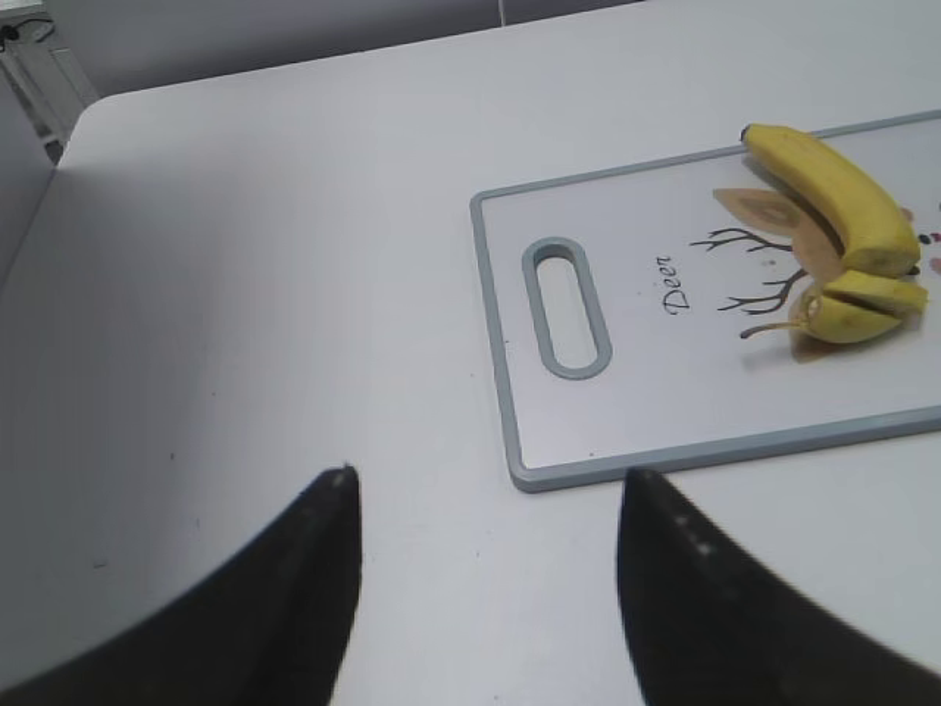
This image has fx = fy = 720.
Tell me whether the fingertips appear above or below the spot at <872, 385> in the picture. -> The fingertips appear below the spot at <872, 385> in the picture.
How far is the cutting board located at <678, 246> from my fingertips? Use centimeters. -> 35.5 cm, roughly.
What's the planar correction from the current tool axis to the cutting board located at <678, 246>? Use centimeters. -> It's 12.2 cm to the right and 4.0 cm down in the gripper's frame.
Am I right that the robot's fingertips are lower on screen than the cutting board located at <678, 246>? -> Yes.
